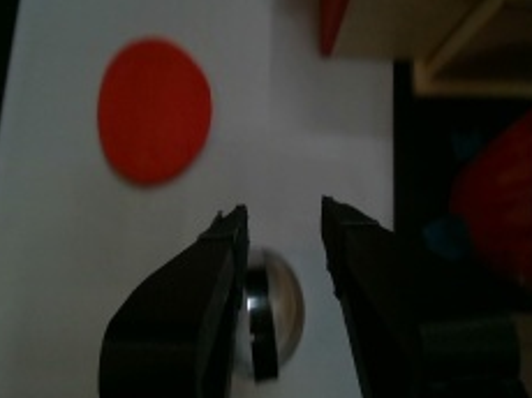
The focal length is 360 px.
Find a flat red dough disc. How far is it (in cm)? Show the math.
Pixel: (156, 107)
Opposite edges: (98, 112), (211, 112)
Apparent size = 211 − 98 = 113 px
Physical size ≈ 8.0 cm
Depth = focal length × physical size ÷ apparent size = 360 × 8.0 ÷ 113 = 25.5 cm
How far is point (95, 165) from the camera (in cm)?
25.6
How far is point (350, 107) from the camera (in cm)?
27.6
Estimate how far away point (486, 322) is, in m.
0.072
